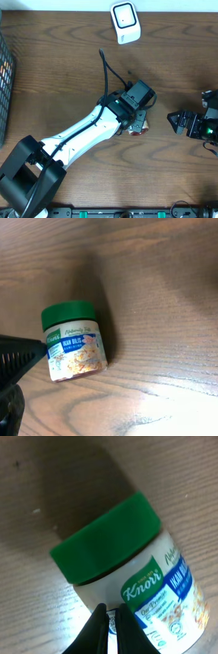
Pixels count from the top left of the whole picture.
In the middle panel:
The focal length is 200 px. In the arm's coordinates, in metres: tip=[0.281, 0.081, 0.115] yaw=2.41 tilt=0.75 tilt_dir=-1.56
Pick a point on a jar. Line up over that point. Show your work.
Jar: pixel (79, 362)
Going straight down, the gripper lands at: (183, 370)
Error right in the picture ≈ -0.092 m
Error up in the picture ≈ 0.008 m
Picture right, in the arm's axes = (cos(yaw), sin(yaw)) = (cos(2.41), sin(2.41)) = (-0.744, 0.668)
Picture up, in the arm's axes = (-sin(yaw), cos(yaw)) = (-0.668, -0.744)
Move = error right · picture right + error up · picture up = -0.092 · (-0.744, 0.668) + 0.008 · (-0.668, -0.744) = (0.063, -0.067) m
Target = tip + move = (0.281, 0.081) + (0.063, -0.067) = (0.344, 0.014) m
Distance to move = √(0.063² + (-0.067)²) = 0.092 m
Lined up to begin with (within 0.02 m)? 0.092 ≥ 0.02, so no
